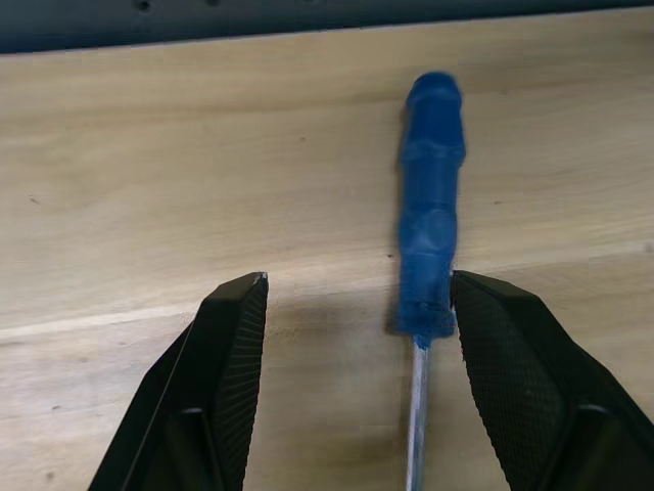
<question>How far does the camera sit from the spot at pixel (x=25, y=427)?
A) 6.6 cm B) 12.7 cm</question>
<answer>B) 12.7 cm</answer>
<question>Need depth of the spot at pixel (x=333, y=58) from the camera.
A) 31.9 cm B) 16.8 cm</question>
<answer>B) 16.8 cm</answer>
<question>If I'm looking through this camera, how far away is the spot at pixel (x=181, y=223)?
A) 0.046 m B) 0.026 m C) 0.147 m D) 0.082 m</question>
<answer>C) 0.147 m</answer>
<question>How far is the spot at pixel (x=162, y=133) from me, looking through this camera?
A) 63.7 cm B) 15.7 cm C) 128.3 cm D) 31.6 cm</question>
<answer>B) 15.7 cm</answer>
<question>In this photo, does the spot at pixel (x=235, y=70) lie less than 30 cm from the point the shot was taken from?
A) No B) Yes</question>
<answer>B) Yes</answer>
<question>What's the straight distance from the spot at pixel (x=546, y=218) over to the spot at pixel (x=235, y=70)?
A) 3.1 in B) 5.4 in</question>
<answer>B) 5.4 in</answer>
